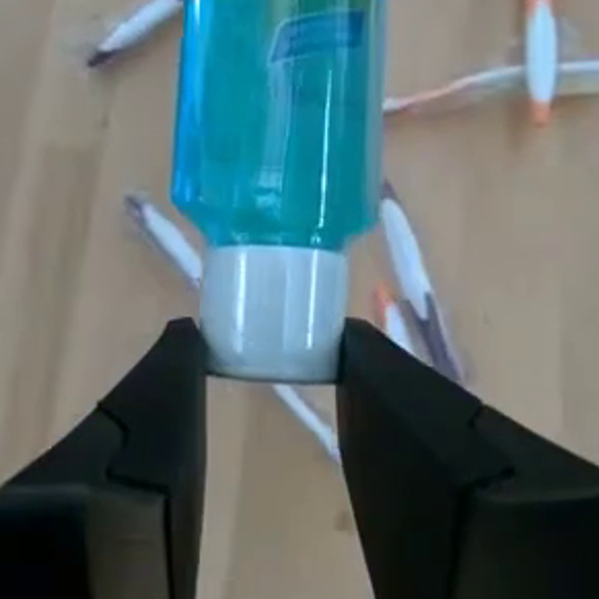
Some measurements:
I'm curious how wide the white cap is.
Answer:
2.1 centimeters
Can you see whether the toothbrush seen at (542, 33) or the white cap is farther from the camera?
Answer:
the toothbrush
